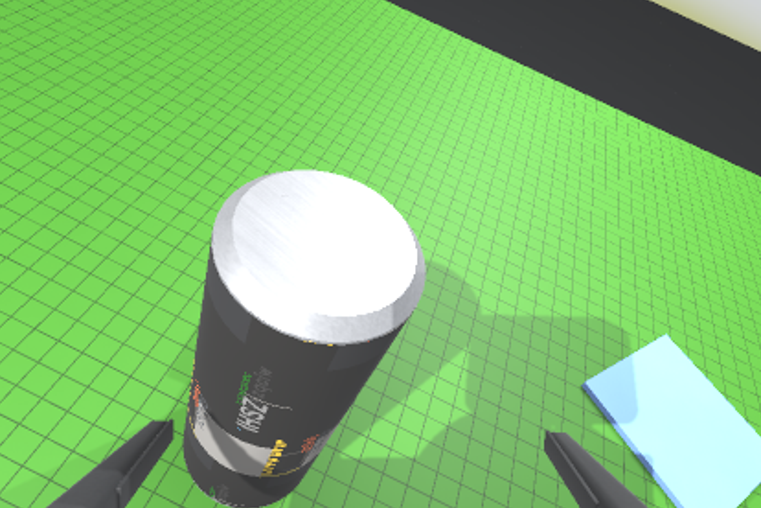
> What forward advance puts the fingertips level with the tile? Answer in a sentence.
Depth-wise, along the approach, the tile lies in front of the fingers by 145 mm.
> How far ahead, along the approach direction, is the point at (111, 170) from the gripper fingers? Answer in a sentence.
The remaining forward travel before the fingers are even with the point at (111, 170) is 168 mm.
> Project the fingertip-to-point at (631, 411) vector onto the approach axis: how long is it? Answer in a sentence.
Moving straight along its axis, the tool tip reaches the level of the point at (631, 411) after 146 mm.
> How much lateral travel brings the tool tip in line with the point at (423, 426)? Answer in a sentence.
The off-center distance of the point at (423, 426) from the gripper centerline is 29 mm right.
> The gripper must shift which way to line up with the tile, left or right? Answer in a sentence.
Relative to the end effector, the tile falls on the right.
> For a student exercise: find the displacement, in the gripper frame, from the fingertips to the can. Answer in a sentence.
From the current fingertip position, the can is reached by moving 14 mm left, 35 mm up and 21 mm back.
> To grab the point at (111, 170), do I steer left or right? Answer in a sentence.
Horizontally, the point at (111, 170) is offset from the gripper to the left.
